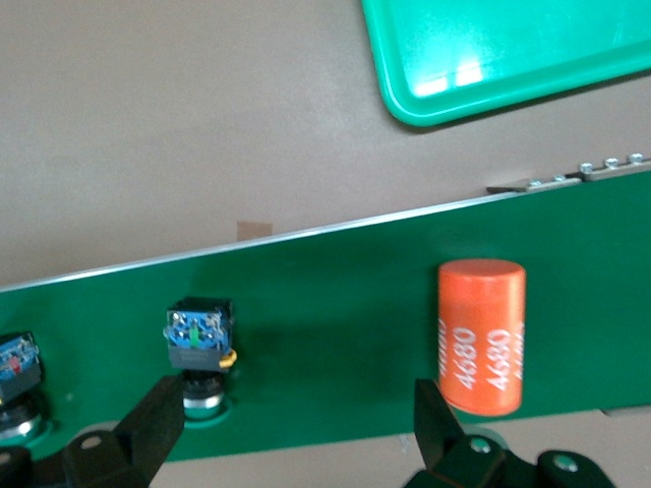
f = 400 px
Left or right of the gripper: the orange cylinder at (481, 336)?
right
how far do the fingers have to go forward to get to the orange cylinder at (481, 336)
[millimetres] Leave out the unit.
50
